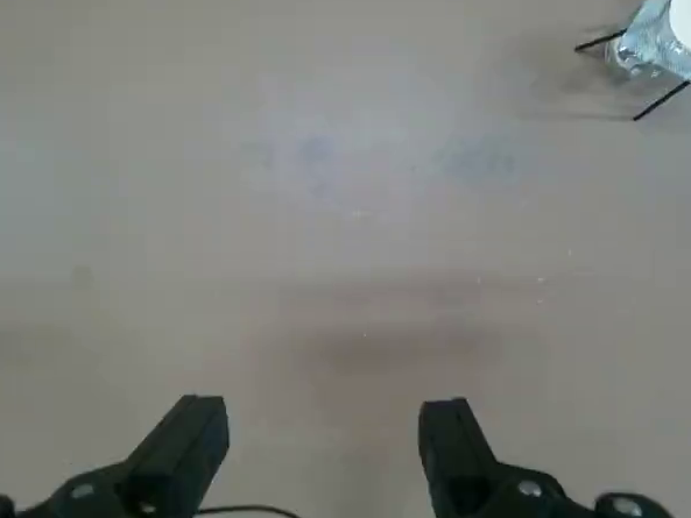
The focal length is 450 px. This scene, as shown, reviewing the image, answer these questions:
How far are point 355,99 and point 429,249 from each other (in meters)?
0.213

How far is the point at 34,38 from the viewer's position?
58.1 cm

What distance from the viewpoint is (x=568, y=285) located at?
1.912 ft

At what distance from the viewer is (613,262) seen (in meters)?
0.575

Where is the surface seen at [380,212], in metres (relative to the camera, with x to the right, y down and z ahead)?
(0.045, -0.060, 0.585)

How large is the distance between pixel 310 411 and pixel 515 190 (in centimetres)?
40.6

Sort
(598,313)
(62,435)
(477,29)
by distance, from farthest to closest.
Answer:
(62,435) > (598,313) > (477,29)

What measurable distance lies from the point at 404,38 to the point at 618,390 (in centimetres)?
54.2

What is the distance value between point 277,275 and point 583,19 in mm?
496

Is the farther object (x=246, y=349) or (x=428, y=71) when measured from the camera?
(x=246, y=349)

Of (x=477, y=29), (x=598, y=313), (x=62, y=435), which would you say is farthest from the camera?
(x=62, y=435)

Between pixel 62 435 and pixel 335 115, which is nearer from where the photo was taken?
pixel 335 115

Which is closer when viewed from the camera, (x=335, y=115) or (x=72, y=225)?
(x=335, y=115)

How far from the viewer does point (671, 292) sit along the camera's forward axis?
57.6cm

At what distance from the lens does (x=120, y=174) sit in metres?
0.598

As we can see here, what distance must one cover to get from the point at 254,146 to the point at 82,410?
0.451m

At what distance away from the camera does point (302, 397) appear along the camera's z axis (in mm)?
625

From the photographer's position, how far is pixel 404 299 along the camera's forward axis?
23.56 inches

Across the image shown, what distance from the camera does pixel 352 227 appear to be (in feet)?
1.935

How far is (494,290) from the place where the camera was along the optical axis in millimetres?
590

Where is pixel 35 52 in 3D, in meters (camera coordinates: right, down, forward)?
(-0.396, -0.264, 0.583)

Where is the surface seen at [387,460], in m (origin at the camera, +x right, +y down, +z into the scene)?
(0.059, 0.285, 0.630)

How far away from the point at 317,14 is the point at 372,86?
0.110 m
